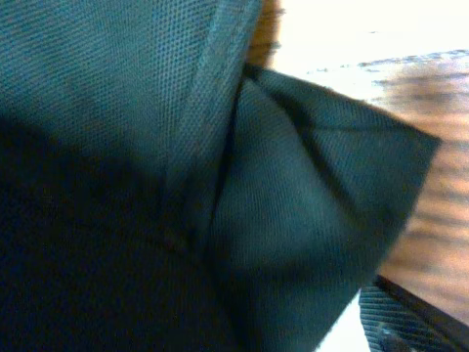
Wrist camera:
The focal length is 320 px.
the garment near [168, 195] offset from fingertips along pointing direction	2 cm
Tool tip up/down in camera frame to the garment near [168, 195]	up
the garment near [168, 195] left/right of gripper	left
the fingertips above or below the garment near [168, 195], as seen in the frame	below
